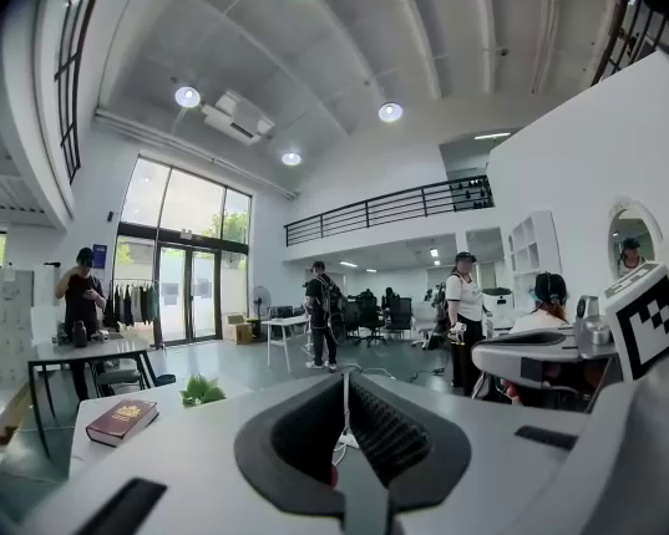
Estimate the camera's range to point (x=216, y=268). Answer in a sentence.
The range from the camera to point (x=216, y=268) is 15.6 ft.
What distance separates point (x=310, y=219) from the camera? Answer in a sentence.
Looking through the camera, point (x=310, y=219) is about 19.8 ft away.
In three-dimensional space, how far apart are point (x=442, y=377) and point (x=216, y=268)? Answer in a sentence.
Point (x=216, y=268) lies at a distance from point (x=442, y=377) of about 18.5 ft.
What's the z-distance of point (x=253, y=115) from the camera? Answer in a sentence.
Seen from the camera, point (x=253, y=115) lies at a depth of 11.9 ft.
Please determine how far apart point (x=310, y=219) and point (x=379, y=367) are. Answer in a sentence.
The distance separating point (x=310, y=219) and point (x=379, y=367) is roughly 15.8 ft.
If you measured straight from point (x=400, y=307) to point (x=390, y=320) with a ruler, what would you get? Answer in a sentence.
The distance separating point (x=400, y=307) and point (x=390, y=320) is roughly 1.2 ft.
